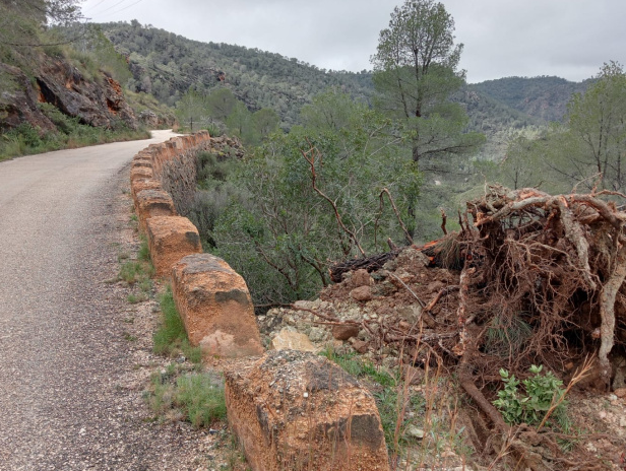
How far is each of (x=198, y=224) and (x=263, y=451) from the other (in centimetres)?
973

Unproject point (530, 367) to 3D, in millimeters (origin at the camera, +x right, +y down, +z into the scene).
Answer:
(1453, 884, 2990)

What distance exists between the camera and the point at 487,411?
305 centimetres

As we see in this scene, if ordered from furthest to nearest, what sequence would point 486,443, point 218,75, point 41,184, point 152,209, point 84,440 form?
point 218,75, point 41,184, point 152,209, point 486,443, point 84,440

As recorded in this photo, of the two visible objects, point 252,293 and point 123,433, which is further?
point 252,293

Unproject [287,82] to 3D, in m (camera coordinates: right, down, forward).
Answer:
(-3.86, -22.99, 69.93)

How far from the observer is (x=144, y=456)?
2.33 meters

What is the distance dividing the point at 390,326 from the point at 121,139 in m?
19.1

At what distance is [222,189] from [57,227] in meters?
6.72

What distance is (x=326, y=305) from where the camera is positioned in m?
4.61

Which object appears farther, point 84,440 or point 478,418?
point 478,418

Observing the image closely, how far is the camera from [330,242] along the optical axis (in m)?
7.67

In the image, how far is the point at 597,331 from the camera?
3292 millimetres

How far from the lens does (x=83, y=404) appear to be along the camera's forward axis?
274cm

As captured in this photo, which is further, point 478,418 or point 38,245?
point 38,245

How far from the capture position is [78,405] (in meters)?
2.73

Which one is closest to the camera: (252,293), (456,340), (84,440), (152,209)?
(84,440)

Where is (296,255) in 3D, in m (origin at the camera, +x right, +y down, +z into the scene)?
(-0.25, 0.31, 7.00)

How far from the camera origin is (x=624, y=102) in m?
12.9

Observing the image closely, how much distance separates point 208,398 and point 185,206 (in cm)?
944

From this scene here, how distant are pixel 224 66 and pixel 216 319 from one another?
7190cm

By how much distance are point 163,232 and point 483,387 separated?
3280 millimetres

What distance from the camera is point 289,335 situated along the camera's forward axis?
3726mm
